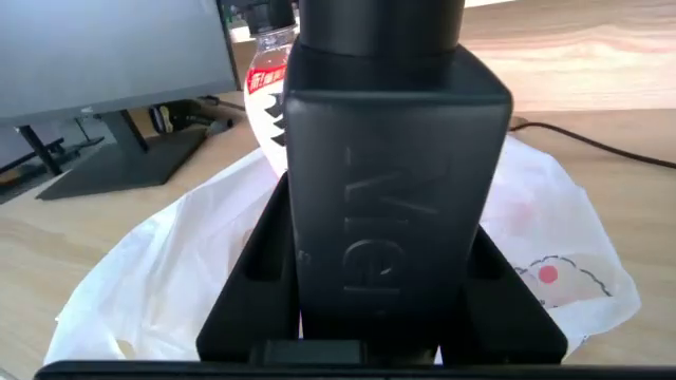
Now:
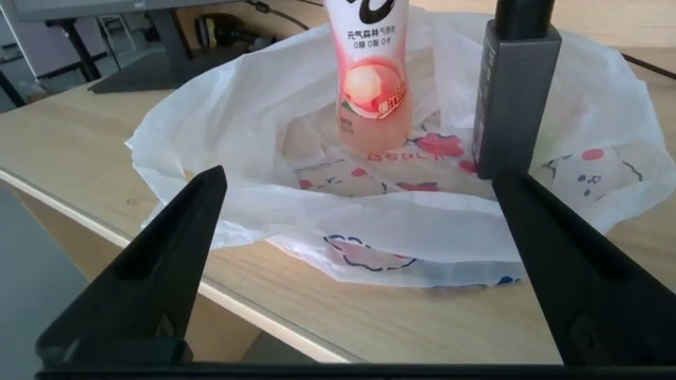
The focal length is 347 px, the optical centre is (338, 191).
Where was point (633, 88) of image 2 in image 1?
[574, 196]
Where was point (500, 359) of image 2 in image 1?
out of view
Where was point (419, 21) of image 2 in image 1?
hidden
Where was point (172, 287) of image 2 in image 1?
on the gripper
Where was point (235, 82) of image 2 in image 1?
[179, 222]
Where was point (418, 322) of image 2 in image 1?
out of view
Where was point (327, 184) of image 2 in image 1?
hidden
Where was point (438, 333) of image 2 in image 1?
out of view
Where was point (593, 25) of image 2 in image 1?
[531, 88]
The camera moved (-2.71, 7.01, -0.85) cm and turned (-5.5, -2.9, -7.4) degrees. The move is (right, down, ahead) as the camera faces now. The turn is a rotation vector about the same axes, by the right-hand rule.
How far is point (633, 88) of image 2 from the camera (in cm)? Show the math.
Match in image 1: (574, 196)
Lens distortion: small
Corrected for the turn = (574, 196) rotated by (5.5, 2.9, 7.4) degrees = (600, 195)
Parallax in y = 195 - 88 = 107 px
Pixels from centre = 195 - 191 = 4 px
Depth = (focal length · move down - pixels from centre · move ahead) / parallax = (347 · 7.01 - 4 · (-0.85)) / 107 = (2432.47 - (-3.4)) / 107 = 2435.87 / 107 = 22.8 cm
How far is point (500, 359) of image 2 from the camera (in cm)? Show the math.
Match in image 1: out of view, so can't triangulate
Depth ≈ 16.6 cm
